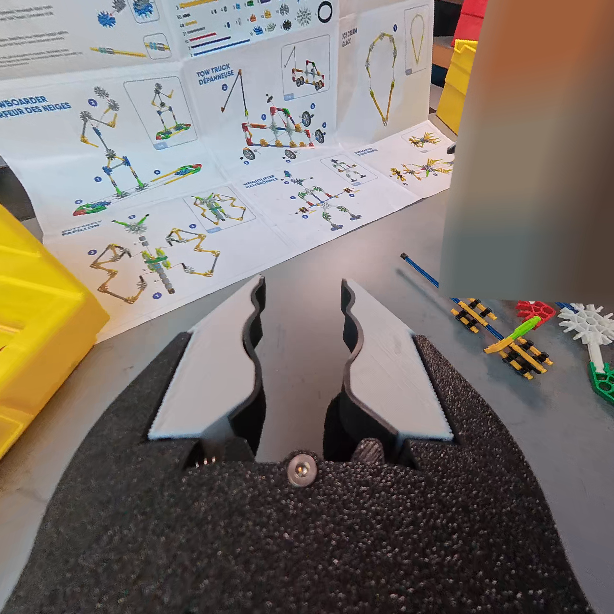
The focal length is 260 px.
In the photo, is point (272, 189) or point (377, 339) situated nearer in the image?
point (377, 339)

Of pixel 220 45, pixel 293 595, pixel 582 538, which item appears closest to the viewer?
pixel 293 595

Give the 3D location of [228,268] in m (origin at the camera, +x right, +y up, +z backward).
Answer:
(-0.071, 0.035, -0.234)

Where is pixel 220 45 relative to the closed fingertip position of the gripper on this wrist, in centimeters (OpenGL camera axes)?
(-8.5, 24.3, -10.0)

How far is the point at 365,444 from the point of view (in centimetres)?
6.0

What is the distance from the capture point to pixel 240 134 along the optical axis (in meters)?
0.331

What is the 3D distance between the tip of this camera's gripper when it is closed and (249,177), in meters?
0.234

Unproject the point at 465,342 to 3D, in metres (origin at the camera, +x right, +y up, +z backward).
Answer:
(0.129, -0.029, -0.210)

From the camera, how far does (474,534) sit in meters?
0.044

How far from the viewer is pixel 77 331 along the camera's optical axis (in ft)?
0.480

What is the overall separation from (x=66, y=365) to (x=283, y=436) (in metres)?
0.131

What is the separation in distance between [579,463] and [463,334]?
0.332 feet

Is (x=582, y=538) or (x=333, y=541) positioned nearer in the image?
(x=333, y=541)

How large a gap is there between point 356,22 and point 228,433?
0.464 metres

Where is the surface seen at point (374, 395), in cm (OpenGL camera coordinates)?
(1.9, -2.5, -7.2)

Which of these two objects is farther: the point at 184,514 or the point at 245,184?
the point at 245,184

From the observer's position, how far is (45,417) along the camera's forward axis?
153 millimetres

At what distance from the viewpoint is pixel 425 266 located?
0.258 m

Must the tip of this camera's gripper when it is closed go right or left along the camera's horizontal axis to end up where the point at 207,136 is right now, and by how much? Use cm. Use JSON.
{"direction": "left", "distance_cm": 12.2}

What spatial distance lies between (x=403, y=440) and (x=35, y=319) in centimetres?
18.1

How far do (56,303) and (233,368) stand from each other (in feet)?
0.430

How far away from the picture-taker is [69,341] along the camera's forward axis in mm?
143

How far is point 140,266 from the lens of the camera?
0.224 m

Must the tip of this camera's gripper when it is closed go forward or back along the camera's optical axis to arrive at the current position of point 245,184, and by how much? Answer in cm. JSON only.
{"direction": "forward", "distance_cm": 16.0}

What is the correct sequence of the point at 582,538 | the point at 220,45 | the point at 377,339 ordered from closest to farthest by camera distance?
the point at 377,339
the point at 582,538
the point at 220,45

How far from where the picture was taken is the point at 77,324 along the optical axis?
5.70 inches

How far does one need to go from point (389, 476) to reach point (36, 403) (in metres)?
0.181
